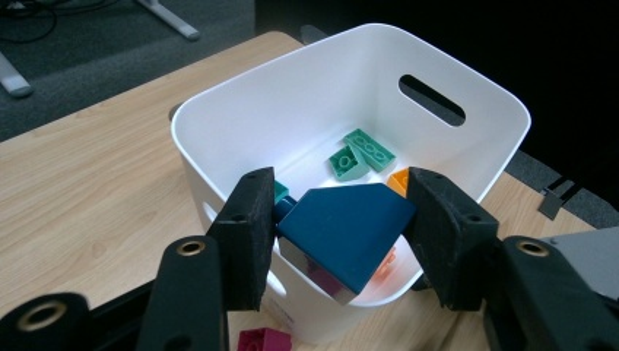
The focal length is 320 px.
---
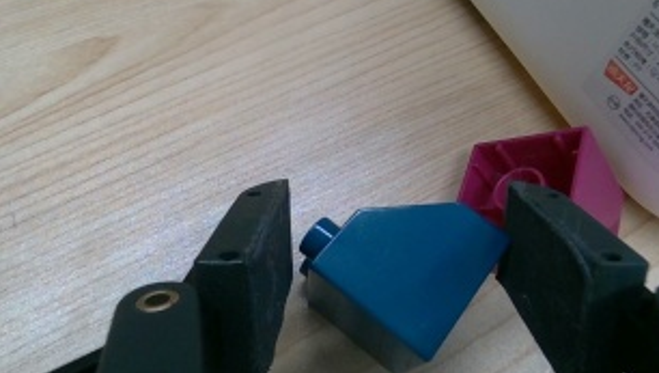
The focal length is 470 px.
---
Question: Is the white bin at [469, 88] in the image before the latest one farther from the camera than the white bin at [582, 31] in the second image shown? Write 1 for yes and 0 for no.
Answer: 1

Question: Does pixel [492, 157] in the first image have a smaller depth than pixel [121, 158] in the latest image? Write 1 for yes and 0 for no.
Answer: 0

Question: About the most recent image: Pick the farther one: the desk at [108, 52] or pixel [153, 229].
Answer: desk at [108, 52]

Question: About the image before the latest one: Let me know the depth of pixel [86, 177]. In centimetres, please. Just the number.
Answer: 32.9

